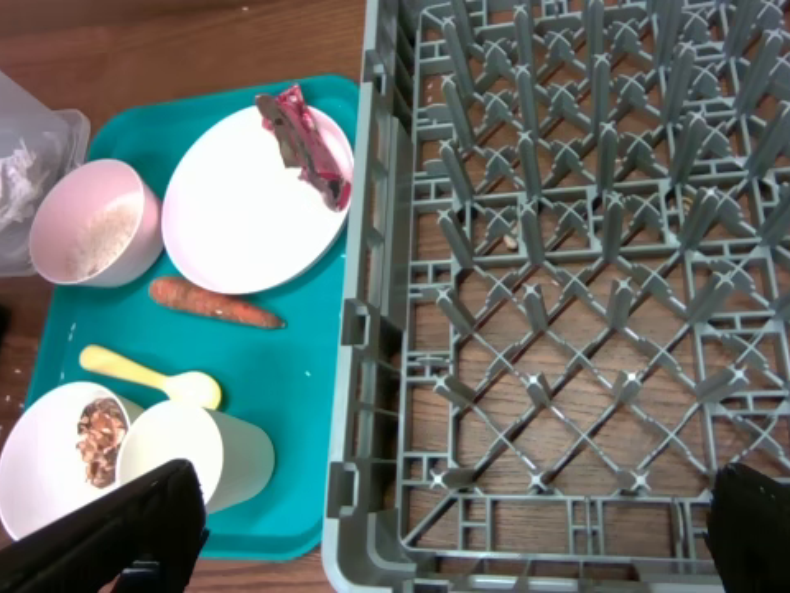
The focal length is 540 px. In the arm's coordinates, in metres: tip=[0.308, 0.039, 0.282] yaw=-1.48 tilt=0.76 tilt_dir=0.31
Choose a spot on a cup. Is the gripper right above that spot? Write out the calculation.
Cup: pixel (180, 430)
Going straight down, the gripper lands at: (539, 473)
Offset right in the picture: about -0.226 m
Offset up in the picture: about 0.024 m
Picture right, in the arm's axes = (cos(yaw), sin(yaw)) = (cos(-1.48), sin(-1.48)) = (0.091, -0.996)
Picture up, in the arm's axes = (-sin(yaw), cos(yaw)) = (0.996, 0.091)
Move = offset right * picture right + offset up * picture up = -0.226 * (0.091, -0.996) + 0.024 * (0.996, 0.091) = (0.003, 0.227) m
Goal = tip + move = (0.308, 0.039) + (0.003, 0.227) = (0.311, 0.266) m
Distance to move = sqrt(0.003^2 + 0.227^2) = 0.227 m
Lined up (within 0.02 m)? 0.227 >= 0.02, so no
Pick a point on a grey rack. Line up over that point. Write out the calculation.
Grey rack: pixel (669, 206)
Going straight down, the gripper lands at: (539, 473)
Offset right in the picture: about 0.101 m
Offset up in the picture: about 0.186 m
Picture right, in the arm's axes = (cos(yaw), sin(yaw)) = (cos(-1.48), sin(-1.48)) = (0.091, -0.996)
Picture up, in the arm's axes = (-sin(yaw), cos(yaw)) = (0.996, 0.091)
Move = offset right * picture right + offset up * picture up = 0.101 * (0.091, -0.996) + 0.186 * (0.996, 0.091) = (0.194, -0.084) m
Goal = tip + move = (0.308, 0.039) + (0.194, -0.084) = (0.502, -0.045) m
Distance to move = sqrt(0.194^2 + (-0.084)^2) = 0.211 m
Lined up before the move (within 0.02 m)? 0.211 >= 0.02, so no
